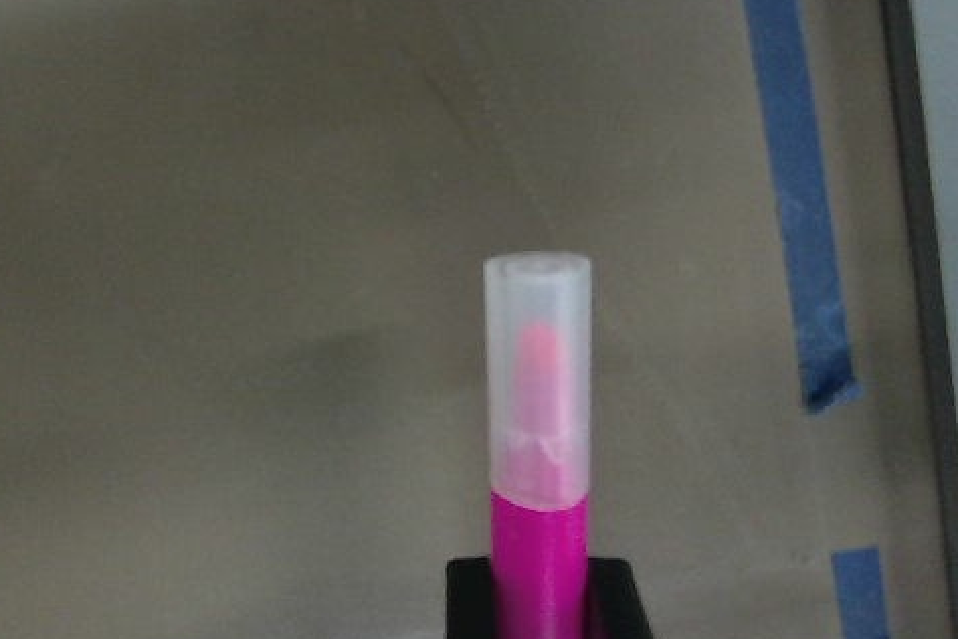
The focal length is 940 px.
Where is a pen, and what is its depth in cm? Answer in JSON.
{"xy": [536, 292], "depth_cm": 13.7}
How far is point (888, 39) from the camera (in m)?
0.17
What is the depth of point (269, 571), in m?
0.19
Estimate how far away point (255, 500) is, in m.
0.19
